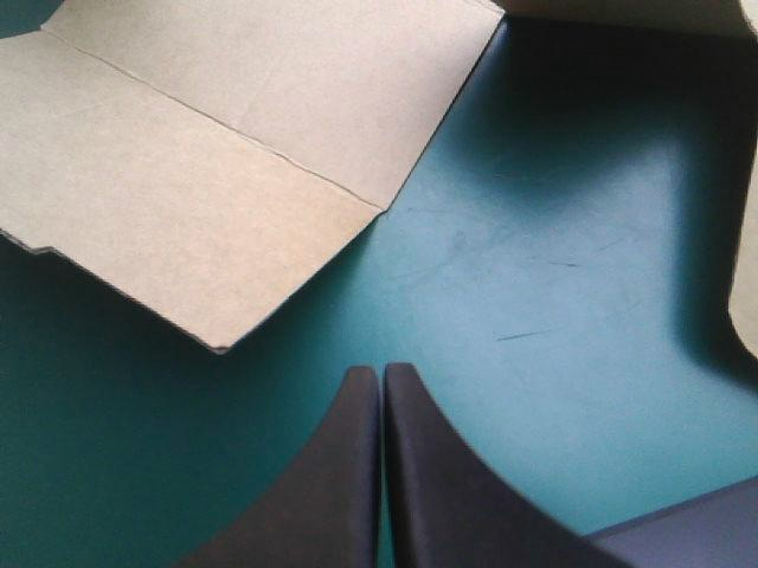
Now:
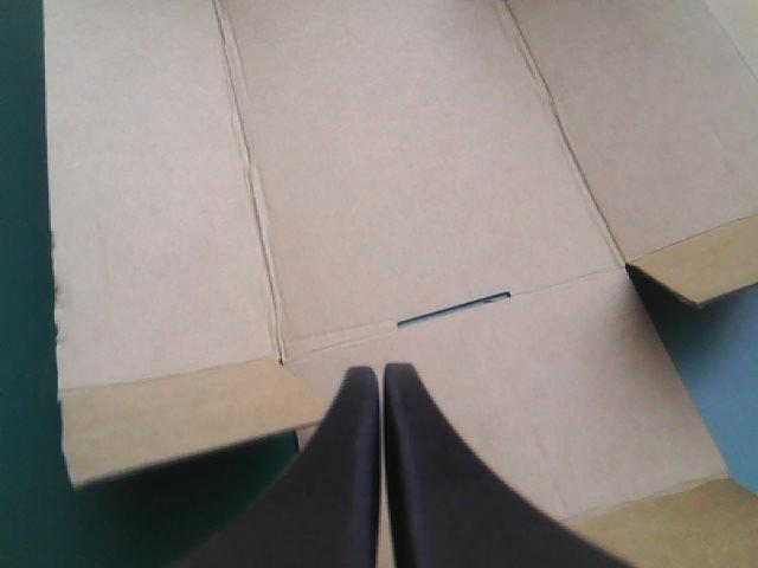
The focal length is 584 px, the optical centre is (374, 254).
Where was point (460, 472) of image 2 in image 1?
on the gripper
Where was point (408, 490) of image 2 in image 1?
on the gripper
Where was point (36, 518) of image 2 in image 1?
out of view
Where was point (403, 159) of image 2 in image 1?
out of view
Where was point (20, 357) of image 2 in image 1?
out of view
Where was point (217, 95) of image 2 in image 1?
out of view
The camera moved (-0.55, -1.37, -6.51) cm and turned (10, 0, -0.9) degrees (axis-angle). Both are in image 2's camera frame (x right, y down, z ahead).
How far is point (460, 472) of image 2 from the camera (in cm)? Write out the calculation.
Same point in image 1: it moves with the camera, so can't triangulate
Depth by eye ≈ 7.8 cm
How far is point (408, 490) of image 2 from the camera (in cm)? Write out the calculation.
Same point in image 1: it moves with the camera, so can't triangulate
Depth by eye ≈ 7.4 cm
